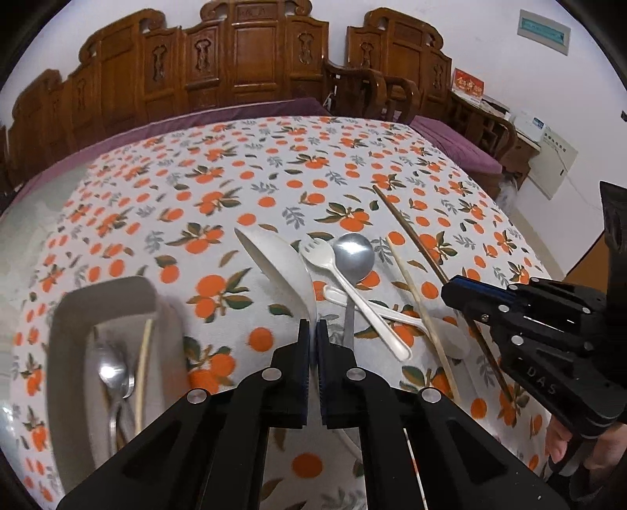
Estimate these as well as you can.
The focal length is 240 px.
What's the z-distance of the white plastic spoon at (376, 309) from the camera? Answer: 20.4 cm
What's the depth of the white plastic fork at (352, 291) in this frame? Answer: 20.5 cm
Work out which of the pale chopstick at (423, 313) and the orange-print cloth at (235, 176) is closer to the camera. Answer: the pale chopstick
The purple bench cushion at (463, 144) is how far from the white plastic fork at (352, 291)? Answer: 107.0 cm
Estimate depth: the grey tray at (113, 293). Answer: 14.3 cm
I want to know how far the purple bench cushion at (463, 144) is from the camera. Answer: 83.7 cm
